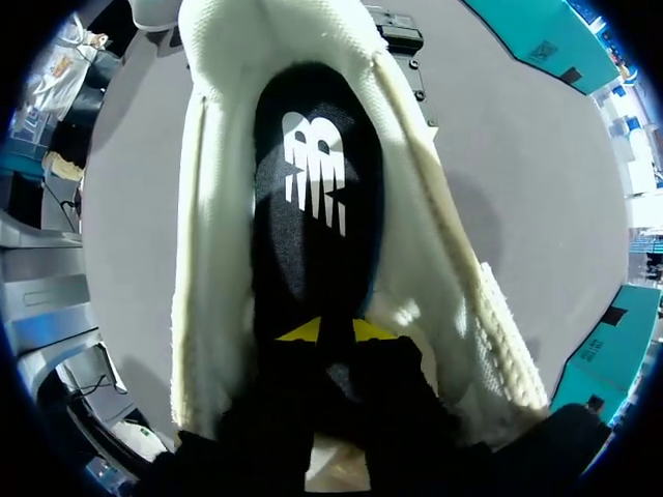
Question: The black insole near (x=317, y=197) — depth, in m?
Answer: 0.106 metres

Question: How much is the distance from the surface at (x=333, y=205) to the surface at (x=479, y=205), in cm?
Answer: 10.9 centimetres

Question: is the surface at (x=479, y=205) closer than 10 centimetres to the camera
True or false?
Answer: false

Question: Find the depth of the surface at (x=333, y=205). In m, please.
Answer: 0.107 metres

